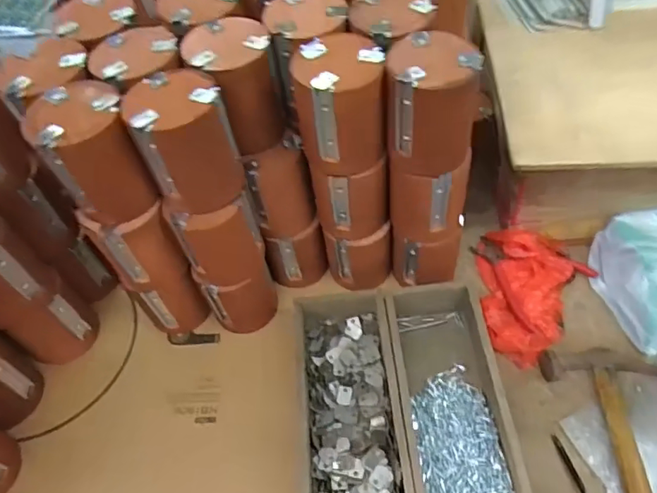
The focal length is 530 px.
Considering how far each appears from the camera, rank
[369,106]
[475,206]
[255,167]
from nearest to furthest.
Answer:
1. [369,106]
2. [255,167]
3. [475,206]

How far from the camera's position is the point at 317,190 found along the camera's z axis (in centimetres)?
54.5

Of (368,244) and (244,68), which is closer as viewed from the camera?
(244,68)

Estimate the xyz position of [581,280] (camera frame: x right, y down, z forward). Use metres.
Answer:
(0.315, 0.042, 0.649)

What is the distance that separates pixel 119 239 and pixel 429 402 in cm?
35.0

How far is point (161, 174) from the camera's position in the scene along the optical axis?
0.460m

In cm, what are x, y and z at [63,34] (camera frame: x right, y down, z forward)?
(-24.4, -19.6, 50.0)

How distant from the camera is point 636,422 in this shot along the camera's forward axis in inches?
22.10

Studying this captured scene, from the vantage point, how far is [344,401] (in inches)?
22.24

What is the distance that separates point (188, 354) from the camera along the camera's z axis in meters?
0.629

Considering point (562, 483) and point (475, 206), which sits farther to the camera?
point (475, 206)

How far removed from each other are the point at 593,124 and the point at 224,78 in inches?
14.08

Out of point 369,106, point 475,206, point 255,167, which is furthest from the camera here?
point 475,206

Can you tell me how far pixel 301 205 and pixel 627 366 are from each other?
1.311 ft

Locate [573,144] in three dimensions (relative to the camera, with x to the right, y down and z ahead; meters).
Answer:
(0.240, -0.100, 0.513)

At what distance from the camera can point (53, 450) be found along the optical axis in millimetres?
570

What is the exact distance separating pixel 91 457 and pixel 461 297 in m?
0.428

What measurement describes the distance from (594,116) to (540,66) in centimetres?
7.6

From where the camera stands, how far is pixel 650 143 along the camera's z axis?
502mm

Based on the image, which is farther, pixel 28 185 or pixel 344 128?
pixel 28 185

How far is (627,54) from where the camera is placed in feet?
1.816

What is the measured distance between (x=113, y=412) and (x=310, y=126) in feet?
1.256

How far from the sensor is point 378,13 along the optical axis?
0.473 m
